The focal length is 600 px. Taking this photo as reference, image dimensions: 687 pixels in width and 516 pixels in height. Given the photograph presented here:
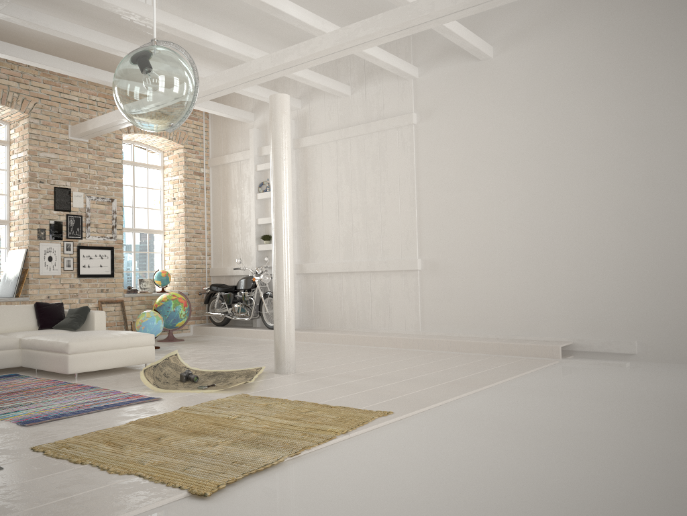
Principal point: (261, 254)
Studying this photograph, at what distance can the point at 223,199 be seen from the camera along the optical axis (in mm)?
12058

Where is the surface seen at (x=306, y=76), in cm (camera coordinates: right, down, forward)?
(69, -271, 914)

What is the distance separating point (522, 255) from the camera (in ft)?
26.6

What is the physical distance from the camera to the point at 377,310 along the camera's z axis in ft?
31.4

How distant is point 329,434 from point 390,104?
681 cm

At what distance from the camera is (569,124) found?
773 cm

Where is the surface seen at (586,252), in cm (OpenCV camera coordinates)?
(412, -2, 757)

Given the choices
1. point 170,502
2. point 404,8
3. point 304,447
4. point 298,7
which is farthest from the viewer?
point 298,7

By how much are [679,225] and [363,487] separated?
6037mm

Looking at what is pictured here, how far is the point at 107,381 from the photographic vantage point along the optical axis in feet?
20.5

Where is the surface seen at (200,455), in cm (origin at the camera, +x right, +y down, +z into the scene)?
(-36, 117, 350)

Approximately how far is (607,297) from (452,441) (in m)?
4.79

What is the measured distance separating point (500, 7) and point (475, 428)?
658 cm

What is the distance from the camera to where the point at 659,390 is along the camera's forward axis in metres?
5.35

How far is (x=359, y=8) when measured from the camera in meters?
8.31

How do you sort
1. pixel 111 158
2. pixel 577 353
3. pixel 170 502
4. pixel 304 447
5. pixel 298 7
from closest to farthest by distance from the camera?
pixel 170 502 → pixel 304 447 → pixel 298 7 → pixel 577 353 → pixel 111 158

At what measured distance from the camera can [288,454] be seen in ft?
11.4

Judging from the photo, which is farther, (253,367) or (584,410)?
(253,367)

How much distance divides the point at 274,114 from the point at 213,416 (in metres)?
3.57

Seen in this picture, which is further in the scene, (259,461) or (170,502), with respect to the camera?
(259,461)

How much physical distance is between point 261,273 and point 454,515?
26.7ft

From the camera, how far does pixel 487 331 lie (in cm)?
840

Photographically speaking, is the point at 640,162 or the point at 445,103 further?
the point at 445,103
